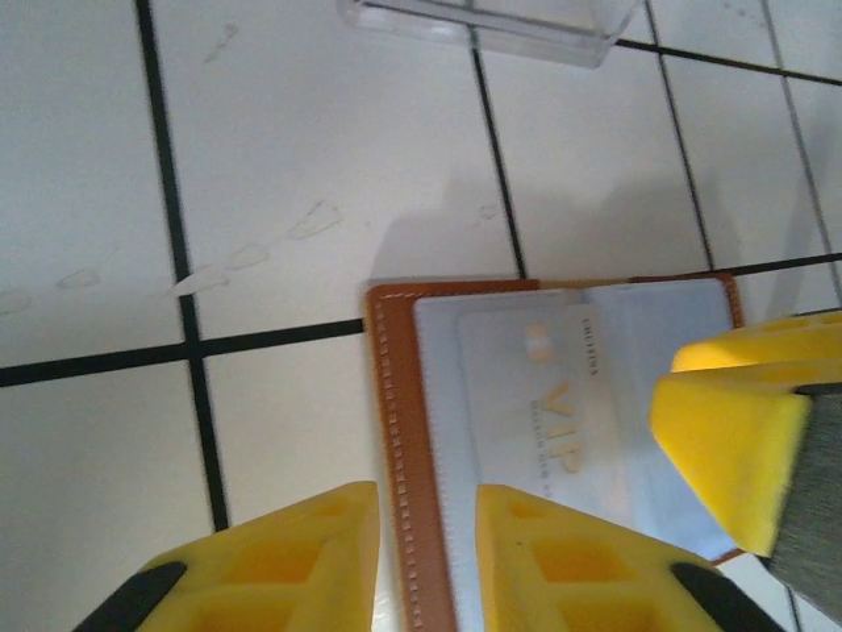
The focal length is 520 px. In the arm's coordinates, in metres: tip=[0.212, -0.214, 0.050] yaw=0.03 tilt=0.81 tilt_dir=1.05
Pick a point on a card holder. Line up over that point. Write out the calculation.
Card holder: at (390, 395)
Going straight down, the gripper lands at: (343, 486)
Error right in the picture ≈ 0.011 m
Error up in the picture ≈ 0.023 m
Picture right, in the arm's axes = (cos(yaw), sin(yaw)) = (cos(0.03), sin(0.03)) = (1.000, 0.030)
Picture up, in the arm's axes = (-sin(yaw), cos(yaw)) = (-0.030, 1.000)
Move = error right * picture right + error up * picture up = 0.011 * (1.000, 0.030) + 0.023 * (-0.030, 1.000) = (0.010, 0.023) m
Target = tip + move = (0.212, -0.214) + (0.010, 0.023) = (0.222, -0.191) m
Length of the move = sqrt(0.010^2 + 0.023^2) = 0.025 m
Lined up to begin with (within 0.02 m)? 0.025 >= 0.02, so no
